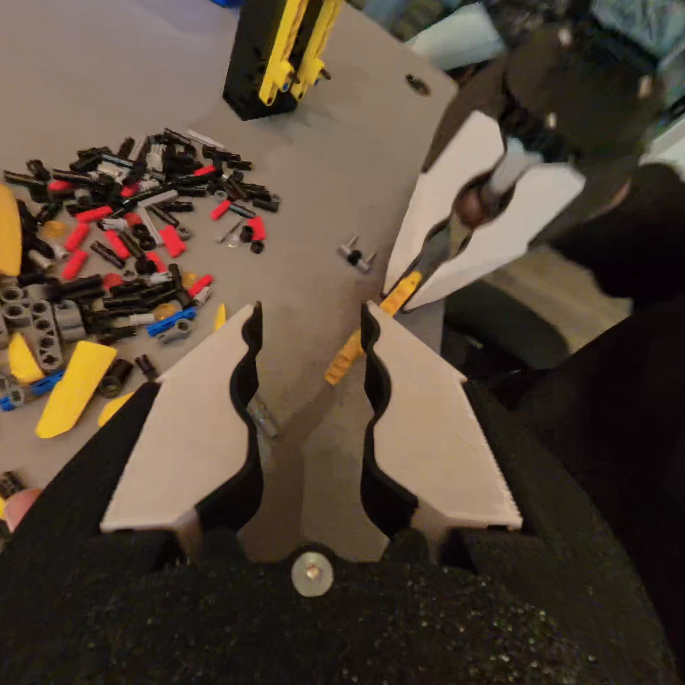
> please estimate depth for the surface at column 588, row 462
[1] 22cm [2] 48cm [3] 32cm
1
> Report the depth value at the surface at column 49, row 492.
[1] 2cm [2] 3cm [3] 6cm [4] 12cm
3
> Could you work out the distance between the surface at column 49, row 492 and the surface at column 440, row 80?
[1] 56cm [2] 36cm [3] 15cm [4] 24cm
1
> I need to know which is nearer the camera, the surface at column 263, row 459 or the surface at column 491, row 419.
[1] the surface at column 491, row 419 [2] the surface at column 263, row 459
1
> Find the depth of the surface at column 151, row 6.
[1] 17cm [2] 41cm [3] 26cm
3
